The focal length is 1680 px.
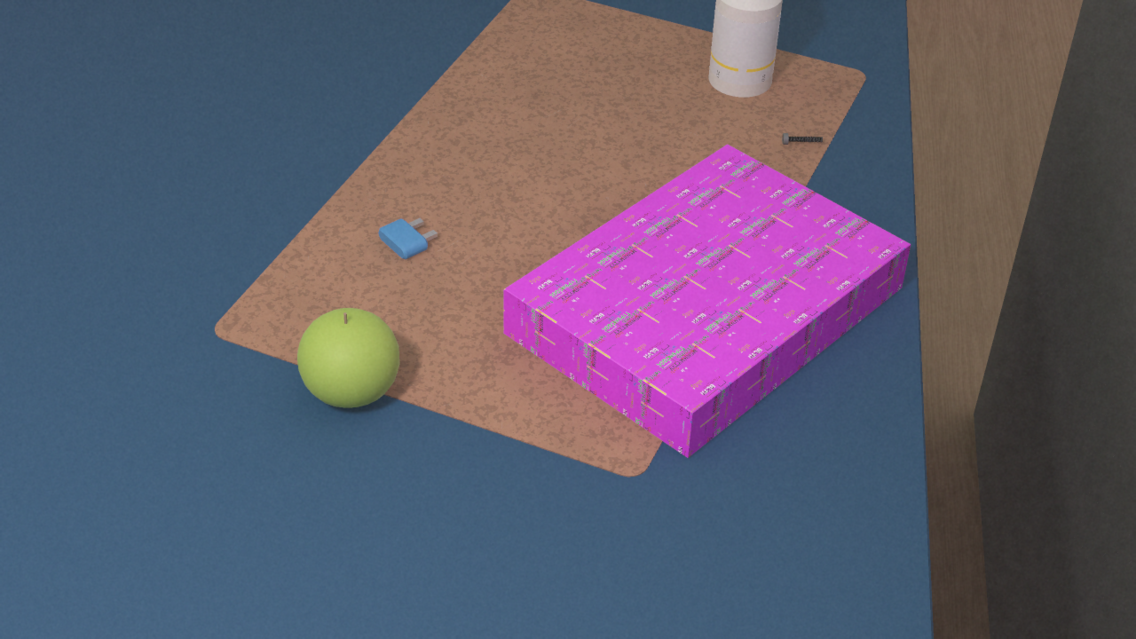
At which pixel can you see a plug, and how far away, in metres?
(406, 237), 1.542 metres

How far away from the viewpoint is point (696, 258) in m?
1.471

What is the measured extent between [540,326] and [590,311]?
4.4cm

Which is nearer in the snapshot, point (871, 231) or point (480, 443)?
point (480, 443)

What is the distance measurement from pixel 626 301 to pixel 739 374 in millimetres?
126

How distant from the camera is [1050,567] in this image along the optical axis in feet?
6.086

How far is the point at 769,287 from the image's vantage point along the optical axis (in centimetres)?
144.4

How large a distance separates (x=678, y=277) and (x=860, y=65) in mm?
479

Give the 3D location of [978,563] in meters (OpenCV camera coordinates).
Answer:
(0.549, 0.326, 2.250)

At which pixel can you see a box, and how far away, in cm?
(705,295), 143.4 cm

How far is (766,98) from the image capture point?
1.752m

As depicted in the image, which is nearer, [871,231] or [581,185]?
[871,231]

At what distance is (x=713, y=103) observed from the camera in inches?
68.61

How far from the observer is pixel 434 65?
5.853 feet

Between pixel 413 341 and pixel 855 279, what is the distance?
0.387 metres

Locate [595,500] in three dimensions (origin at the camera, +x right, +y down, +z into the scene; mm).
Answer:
(21, 143, 1329)

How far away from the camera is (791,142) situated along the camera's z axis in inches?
66.72

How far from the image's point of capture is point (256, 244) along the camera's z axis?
155.4 centimetres
